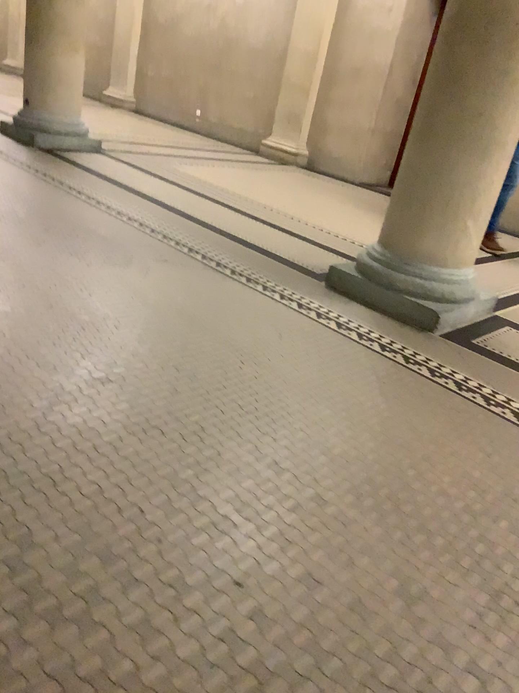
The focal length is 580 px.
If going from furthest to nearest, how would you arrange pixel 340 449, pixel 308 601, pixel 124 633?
pixel 340 449, pixel 308 601, pixel 124 633

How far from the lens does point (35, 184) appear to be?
428cm

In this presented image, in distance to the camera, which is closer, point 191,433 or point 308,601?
point 308,601

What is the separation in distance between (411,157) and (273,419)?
5.80 ft

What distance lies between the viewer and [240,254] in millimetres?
3602

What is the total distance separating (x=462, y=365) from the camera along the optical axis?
261cm

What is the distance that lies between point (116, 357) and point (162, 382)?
0.70 ft

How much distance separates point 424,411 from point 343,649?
1.15 m

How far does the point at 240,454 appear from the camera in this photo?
5.48 ft

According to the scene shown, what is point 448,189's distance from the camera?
286cm

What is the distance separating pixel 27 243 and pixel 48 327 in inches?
43.5

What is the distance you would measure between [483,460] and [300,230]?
2871mm

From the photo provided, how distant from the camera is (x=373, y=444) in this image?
6.09 ft

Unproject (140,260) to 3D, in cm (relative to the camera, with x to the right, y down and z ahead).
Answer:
(-64, -43, 314)

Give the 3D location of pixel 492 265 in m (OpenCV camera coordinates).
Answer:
(1.73, -0.55, 4.28)

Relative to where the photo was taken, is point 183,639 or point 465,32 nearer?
point 183,639

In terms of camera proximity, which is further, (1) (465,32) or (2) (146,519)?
(1) (465,32)

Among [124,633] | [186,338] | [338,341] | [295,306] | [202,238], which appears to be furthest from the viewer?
[202,238]

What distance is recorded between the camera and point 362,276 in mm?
3199

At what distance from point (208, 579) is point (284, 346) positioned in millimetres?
1310

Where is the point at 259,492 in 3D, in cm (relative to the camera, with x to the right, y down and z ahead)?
(0, 41, 152)

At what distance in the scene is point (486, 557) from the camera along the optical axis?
146 centimetres

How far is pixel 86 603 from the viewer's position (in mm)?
1108
